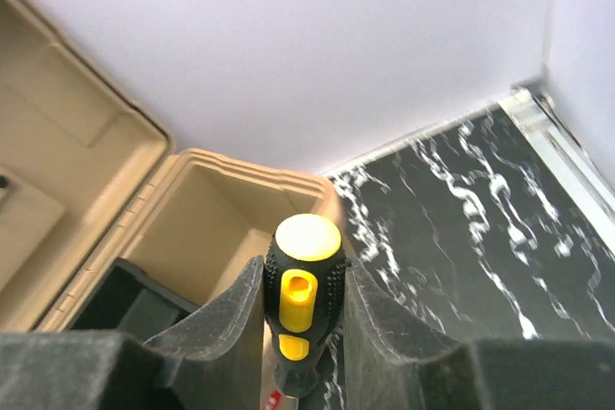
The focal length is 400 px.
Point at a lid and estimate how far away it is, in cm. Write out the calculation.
Position in the image: (44, 147)
Endpoints: (48, 23), (48, 305)
Size in pixels = 305 - 23 = 282 px
Physical size ~ 28.4 cm
Distance from the camera = focal length * physical size / size in pixels = 400 * 28.4 / 282 = 40.3 cm
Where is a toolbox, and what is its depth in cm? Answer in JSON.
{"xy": [65, 195], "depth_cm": 43.3}
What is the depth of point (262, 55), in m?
0.46
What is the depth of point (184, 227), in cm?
49.8
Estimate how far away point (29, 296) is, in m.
0.42
